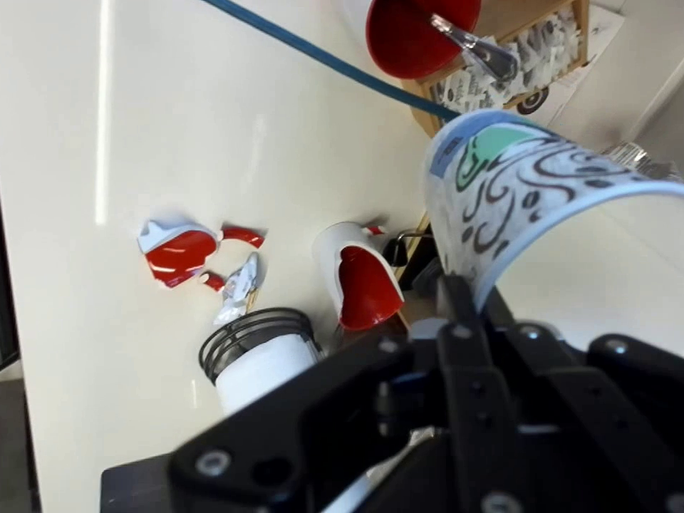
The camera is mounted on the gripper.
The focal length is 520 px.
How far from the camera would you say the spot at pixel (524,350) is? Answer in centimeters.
11.8
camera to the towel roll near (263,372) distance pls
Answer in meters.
0.684
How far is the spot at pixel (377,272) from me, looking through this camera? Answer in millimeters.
653
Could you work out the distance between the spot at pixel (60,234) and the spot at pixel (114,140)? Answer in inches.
4.6
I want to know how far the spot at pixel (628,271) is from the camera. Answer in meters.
0.195
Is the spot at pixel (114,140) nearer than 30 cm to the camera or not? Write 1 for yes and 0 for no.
0
